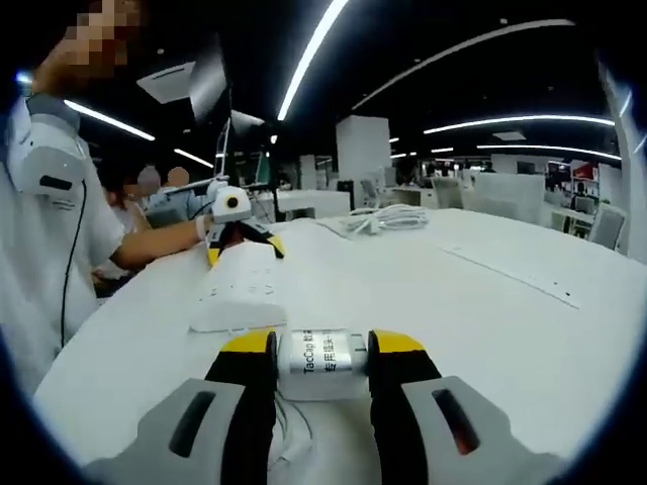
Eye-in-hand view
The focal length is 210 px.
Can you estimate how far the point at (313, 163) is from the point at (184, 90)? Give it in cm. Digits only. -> 369.4
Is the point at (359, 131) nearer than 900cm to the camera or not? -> Yep.
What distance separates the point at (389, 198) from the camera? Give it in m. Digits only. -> 3.448
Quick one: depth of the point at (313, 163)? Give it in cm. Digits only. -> 523.2
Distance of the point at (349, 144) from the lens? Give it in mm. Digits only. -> 4378
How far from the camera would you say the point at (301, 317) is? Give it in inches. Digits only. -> 7.6
